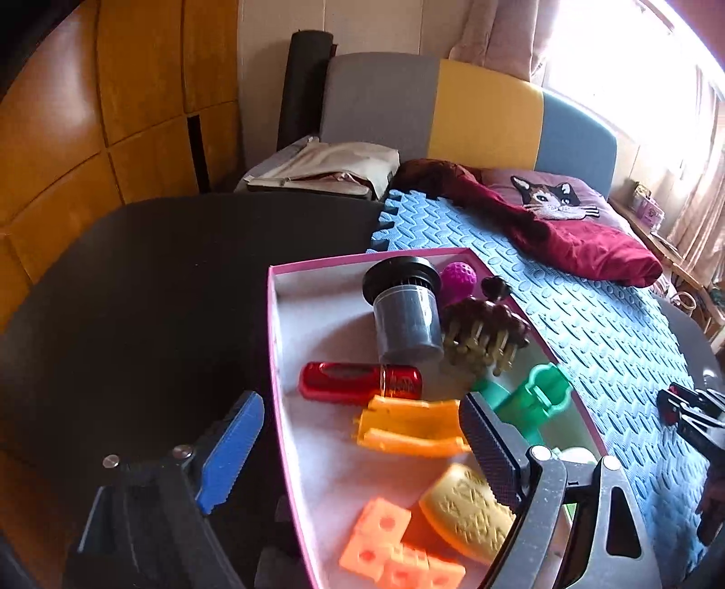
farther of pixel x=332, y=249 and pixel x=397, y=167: Pixel x=397, y=167.
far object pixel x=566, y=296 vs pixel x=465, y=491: Pixel x=566, y=296.
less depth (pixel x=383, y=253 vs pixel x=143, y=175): Pixel x=383, y=253.
